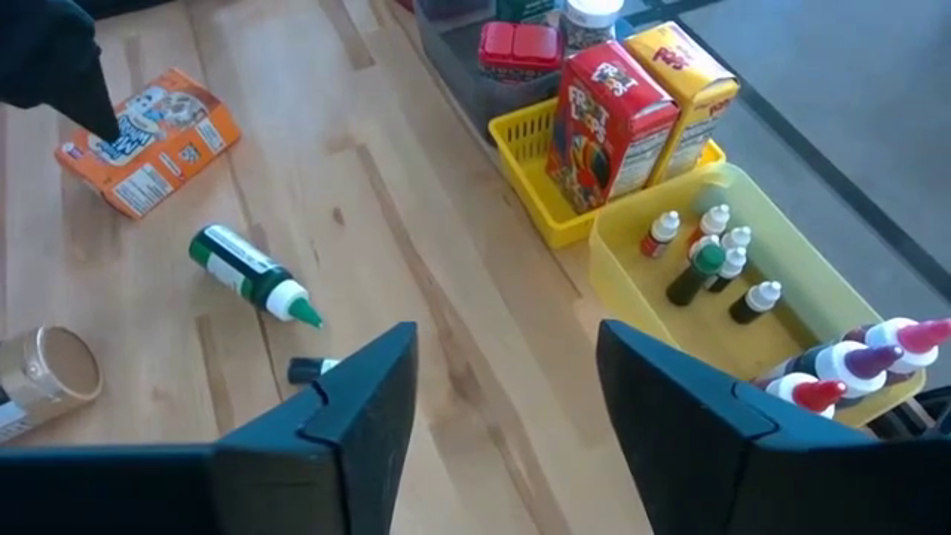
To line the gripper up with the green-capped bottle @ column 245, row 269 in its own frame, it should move 173 mm to the left and 69 mm down.
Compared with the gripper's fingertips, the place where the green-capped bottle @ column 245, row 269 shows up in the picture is higher.
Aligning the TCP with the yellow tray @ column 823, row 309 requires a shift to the right.
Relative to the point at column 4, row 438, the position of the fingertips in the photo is higher.
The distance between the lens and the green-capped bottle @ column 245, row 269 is 345 mm.
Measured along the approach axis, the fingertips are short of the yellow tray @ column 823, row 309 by 196 mm.
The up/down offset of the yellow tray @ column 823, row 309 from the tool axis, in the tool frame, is 86 mm down.
